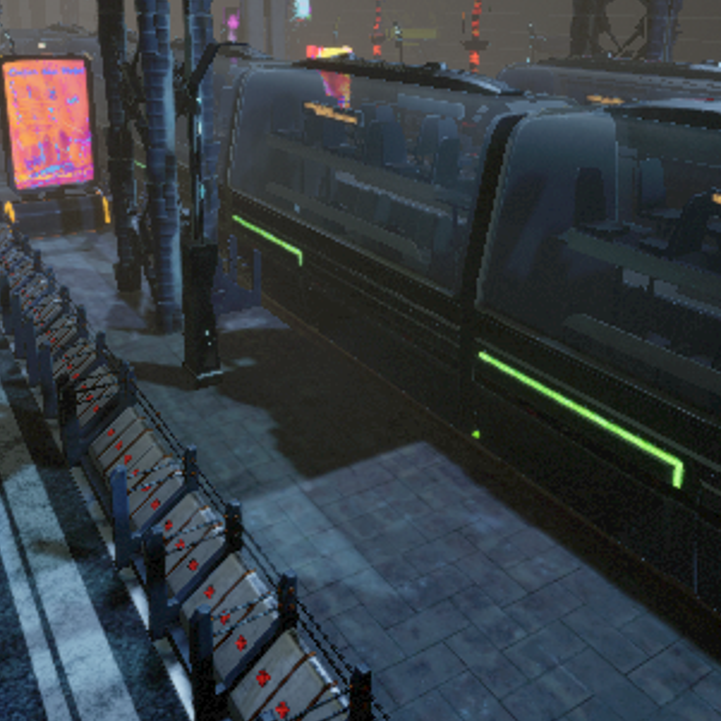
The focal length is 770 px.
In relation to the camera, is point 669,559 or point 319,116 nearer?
point 669,559

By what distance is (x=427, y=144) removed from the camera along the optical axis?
13745 millimetres

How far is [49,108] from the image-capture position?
100 ft

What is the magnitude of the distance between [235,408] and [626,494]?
6023 millimetres

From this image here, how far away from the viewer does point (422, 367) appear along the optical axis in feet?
40.6

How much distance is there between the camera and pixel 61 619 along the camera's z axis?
856cm

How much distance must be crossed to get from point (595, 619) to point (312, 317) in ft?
27.3

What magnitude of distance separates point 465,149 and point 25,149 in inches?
613

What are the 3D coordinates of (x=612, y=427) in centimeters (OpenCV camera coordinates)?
(291, 69, 929)

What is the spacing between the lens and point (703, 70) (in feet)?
49.4

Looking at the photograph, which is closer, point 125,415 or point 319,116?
point 125,415

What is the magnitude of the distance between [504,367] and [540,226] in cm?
205

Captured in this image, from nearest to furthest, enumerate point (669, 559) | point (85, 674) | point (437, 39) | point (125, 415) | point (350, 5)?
point (85, 674) → point (669, 559) → point (125, 415) → point (437, 39) → point (350, 5)

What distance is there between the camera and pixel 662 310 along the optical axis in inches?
446

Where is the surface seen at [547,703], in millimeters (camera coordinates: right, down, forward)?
(1723, 3090, 7904)

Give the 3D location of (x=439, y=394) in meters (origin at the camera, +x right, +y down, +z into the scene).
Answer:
(1.21, 0.42, 12.26)

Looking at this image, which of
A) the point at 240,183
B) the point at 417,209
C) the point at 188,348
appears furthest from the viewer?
the point at 240,183

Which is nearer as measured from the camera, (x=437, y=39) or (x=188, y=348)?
(x=188, y=348)

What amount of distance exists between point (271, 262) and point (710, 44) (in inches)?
1006

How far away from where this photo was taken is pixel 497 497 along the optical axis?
10705 mm

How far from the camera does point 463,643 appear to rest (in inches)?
334

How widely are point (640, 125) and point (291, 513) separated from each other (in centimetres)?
1273

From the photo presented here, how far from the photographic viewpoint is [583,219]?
9.52 meters
